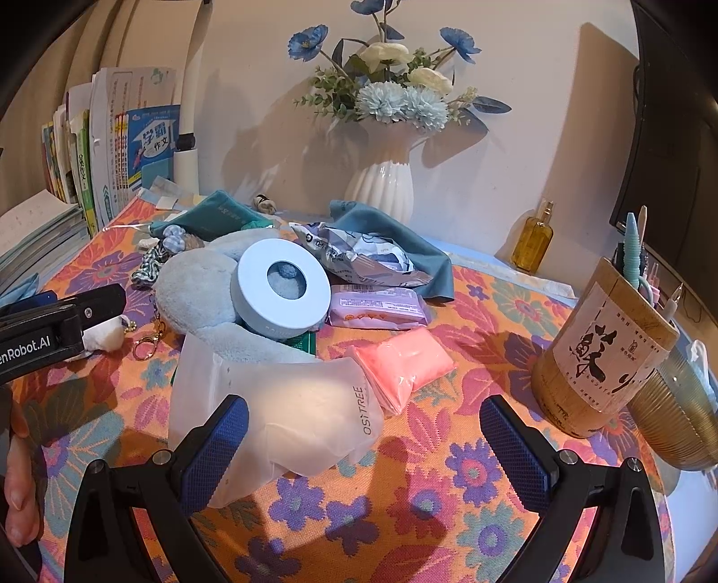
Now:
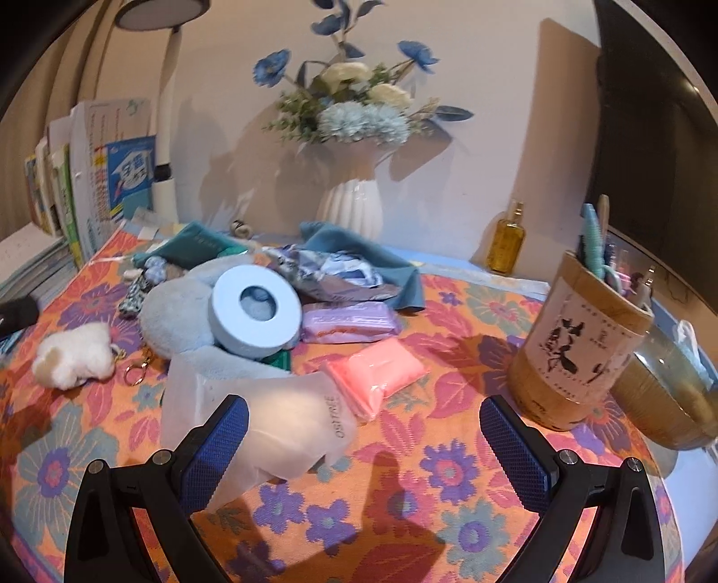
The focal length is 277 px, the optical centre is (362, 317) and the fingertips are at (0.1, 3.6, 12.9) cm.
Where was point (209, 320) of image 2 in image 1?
[231, 296]
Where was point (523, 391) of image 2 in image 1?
[548, 394]
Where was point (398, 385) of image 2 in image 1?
[427, 379]
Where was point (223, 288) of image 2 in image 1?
[248, 262]
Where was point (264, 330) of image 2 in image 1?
[290, 310]
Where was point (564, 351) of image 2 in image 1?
[594, 358]
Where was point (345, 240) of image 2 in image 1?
[377, 222]
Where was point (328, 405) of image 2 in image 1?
[356, 397]
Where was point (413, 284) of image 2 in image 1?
[444, 273]
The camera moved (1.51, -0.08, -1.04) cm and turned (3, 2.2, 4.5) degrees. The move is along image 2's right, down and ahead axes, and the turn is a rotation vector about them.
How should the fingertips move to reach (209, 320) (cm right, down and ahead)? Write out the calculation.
In image 1: (231, 296)
Lens distortion: too large to triangulate
Depth by eye ≈ 16.6 cm
Right of the camera ≈ -10.3 cm
Down from the camera ≈ 0.2 cm
From the fingertips = (right, down, depth) - fingertips = (-10.3, 0.2, 16.6) - (0.1, 3.6, 12.9) = (-10.4, -3.4, 3.7) cm
Between the fingers? no
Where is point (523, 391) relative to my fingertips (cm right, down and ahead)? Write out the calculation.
In image 1: (548, 394)
Lens distortion: too large to triangulate
Depth by eye ≈ 19.1 cm
Right of the camera ≈ 13.0 cm
Down from the camera ≈ 5.9 cm
From the fingertips = (right, down, depth) - fingertips = (13.0, 5.9, 19.1) - (0.1, 3.6, 12.9) = (12.9, 2.3, 6.2) cm
Between the fingers? no
